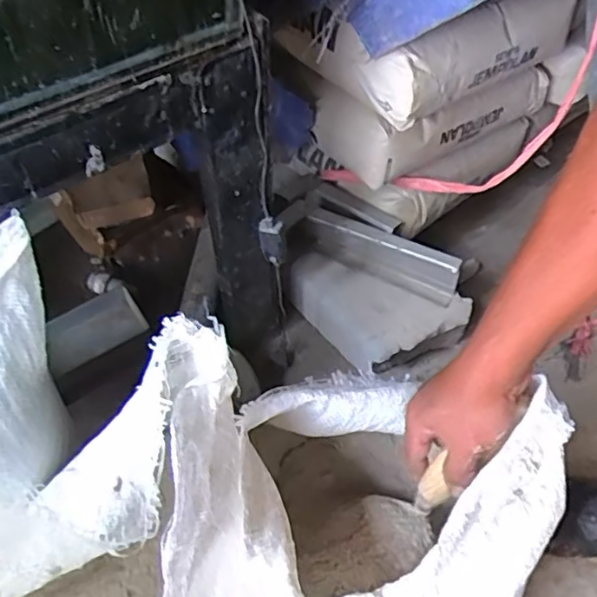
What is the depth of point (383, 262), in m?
0.95
